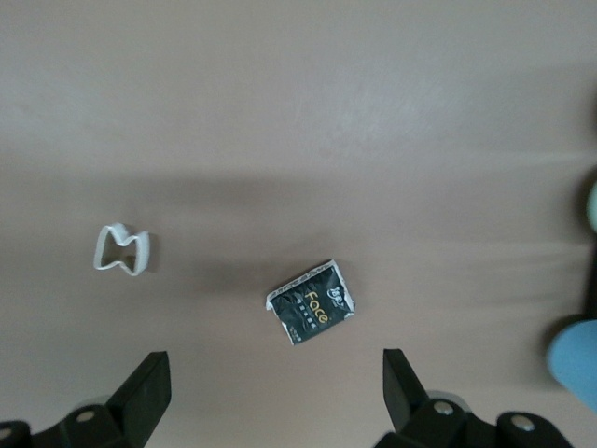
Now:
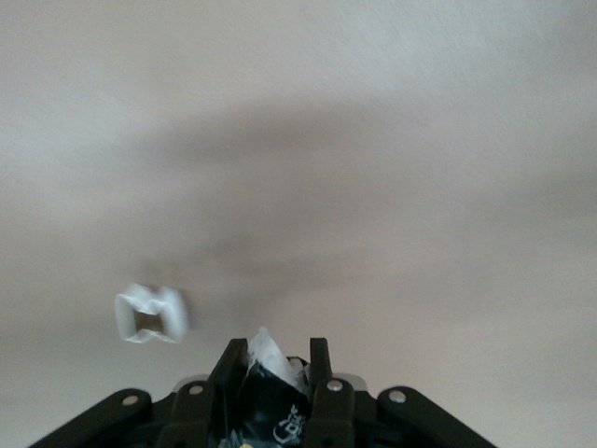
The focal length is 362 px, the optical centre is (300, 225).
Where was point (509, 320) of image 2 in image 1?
[399, 308]
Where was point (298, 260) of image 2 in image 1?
[253, 226]
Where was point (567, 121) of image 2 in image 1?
[455, 168]
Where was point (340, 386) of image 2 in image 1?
on the gripper
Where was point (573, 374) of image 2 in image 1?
[436, 362]
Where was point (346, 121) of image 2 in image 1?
[314, 129]
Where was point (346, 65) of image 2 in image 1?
[323, 91]
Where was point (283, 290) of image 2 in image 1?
[234, 249]
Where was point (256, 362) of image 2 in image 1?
moved
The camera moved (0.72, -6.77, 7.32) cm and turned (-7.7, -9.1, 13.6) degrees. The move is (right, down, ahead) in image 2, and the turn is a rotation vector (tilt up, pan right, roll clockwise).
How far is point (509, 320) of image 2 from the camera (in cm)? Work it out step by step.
Match in image 1: (399, 308)
Lens distortion: small
Corrected for the turn = (399, 308) rotated by (7.7, 9.1, -13.6) degrees = (473, 228)
Disparity in y = 228 − 320 = -92 px
Pixels from centre = 228 − 225 = 3 px
Depth = (focal length × move down − pixels from centre × move ahead) / disparity = (362 × (-6.77) − 3 × 7.32) / (-92) = (-2450.74 − 21.96) / (-92) = -2472.7 / (-92) = 26.9 cm
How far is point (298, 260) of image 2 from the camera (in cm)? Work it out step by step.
Match in image 1: (253, 226)
Lens distortion: small
Corrected for the turn = (253, 226) rotated by (7.7, 9.1, -13.6) degrees = (306, 182)
Disparity in y = 182 − 260 = -78 px
Pixels from centre = 182 − 225 = -43 px
Depth = (focal length × move down − pixels from centre × move ahead) / disparity = (362 × (-6.77) − (-43) × 7.32) / (-78) = (-2450.74 − (-314.76)) / (-78) = -2135.98 / (-78) = 27.4 cm
